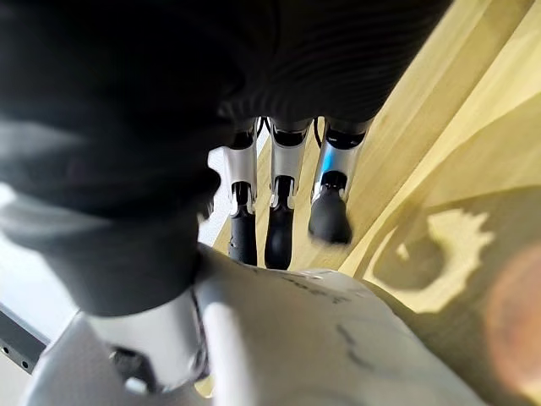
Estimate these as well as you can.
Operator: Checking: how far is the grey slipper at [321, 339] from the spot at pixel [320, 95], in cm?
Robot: 6.4 cm
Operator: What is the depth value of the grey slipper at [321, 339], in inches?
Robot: 2.7 in
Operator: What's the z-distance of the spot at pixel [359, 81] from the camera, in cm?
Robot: 6.1 cm
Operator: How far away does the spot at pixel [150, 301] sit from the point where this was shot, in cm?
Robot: 6.5 cm
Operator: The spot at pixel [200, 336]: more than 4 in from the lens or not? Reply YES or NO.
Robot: NO
